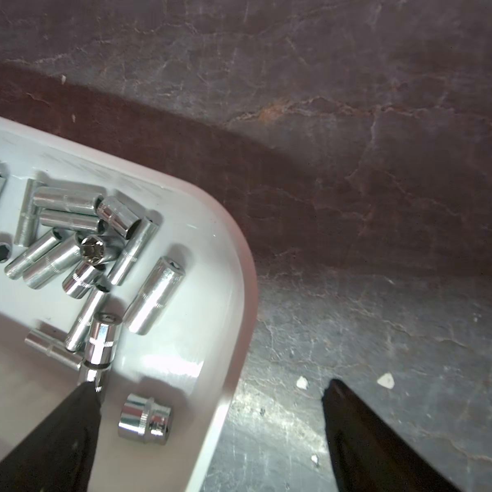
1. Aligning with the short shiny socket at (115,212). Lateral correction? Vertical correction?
left by 65 mm, up by 19 mm
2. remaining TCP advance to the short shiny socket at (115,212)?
118 mm
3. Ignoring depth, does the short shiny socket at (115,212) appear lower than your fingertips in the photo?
no
